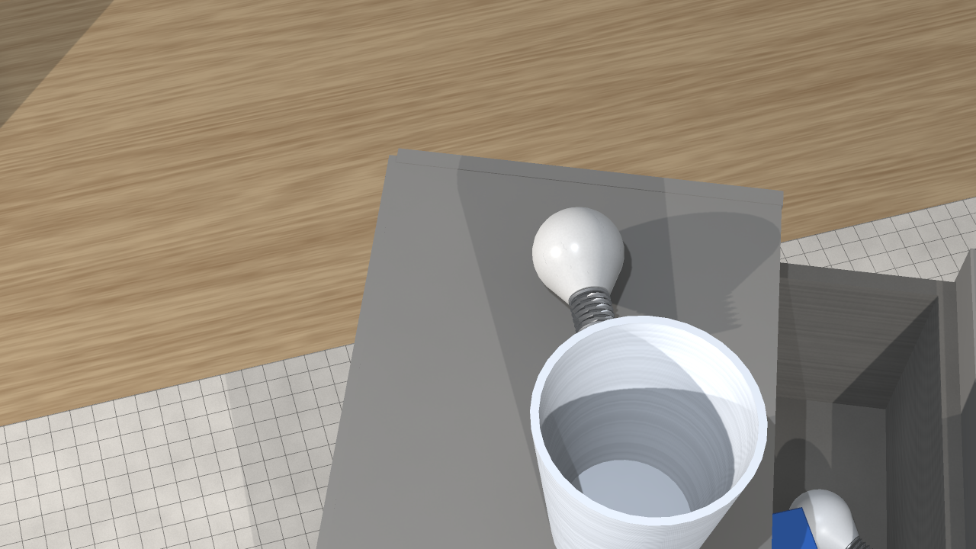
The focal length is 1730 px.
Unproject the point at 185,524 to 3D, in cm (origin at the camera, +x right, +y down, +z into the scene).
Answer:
(-19.7, 16.3, 112.6)

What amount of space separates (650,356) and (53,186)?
180.3 cm

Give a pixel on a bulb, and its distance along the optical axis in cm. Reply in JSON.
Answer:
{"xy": [580, 261], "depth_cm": 68.5}

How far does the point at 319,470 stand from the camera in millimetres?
1150

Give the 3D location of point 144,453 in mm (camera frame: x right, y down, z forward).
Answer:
(-229, 119, 1153)

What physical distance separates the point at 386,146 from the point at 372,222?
12.6 cm

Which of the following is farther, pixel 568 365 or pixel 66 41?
pixel 66 41

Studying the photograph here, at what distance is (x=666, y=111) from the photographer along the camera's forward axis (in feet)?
7.875

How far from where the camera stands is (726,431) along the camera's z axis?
0.618 meters

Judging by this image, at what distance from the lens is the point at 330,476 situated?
0.667 m

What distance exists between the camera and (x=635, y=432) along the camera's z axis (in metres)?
0.656

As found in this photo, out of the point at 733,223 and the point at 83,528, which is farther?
the point at 83,528

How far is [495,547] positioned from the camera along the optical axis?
0.653m

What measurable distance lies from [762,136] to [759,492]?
175.6 cm

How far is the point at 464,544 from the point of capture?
2.143ft

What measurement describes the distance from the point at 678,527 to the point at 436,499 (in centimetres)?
12.4

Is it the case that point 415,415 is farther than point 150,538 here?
No

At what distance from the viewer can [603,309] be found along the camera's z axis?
682 mm
